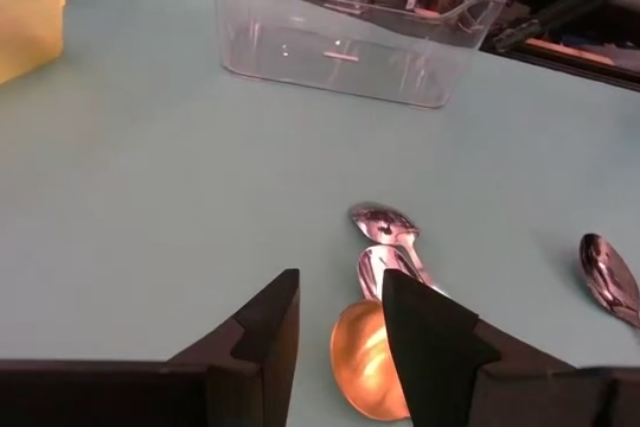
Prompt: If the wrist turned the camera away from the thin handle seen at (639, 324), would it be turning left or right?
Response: Left.

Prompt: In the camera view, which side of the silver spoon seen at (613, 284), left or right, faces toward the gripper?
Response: Left.

